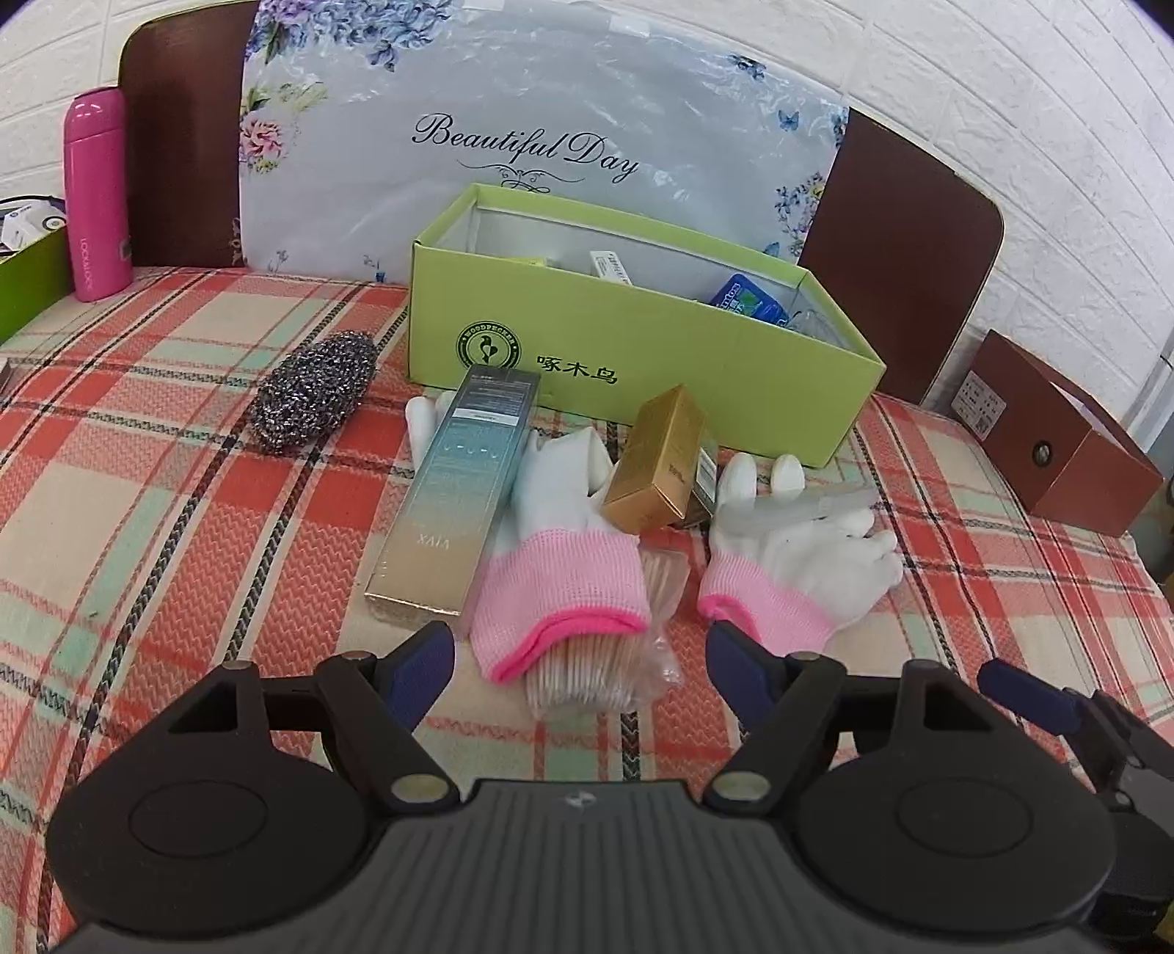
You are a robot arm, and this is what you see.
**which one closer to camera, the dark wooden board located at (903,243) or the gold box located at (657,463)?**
the gold box

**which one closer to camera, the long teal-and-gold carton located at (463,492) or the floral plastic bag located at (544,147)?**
the long teal-and-gold carton

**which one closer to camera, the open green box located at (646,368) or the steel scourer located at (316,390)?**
the steel scourer

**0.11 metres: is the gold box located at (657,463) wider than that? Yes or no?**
no

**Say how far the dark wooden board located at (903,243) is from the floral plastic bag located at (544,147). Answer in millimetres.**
324 millimetres

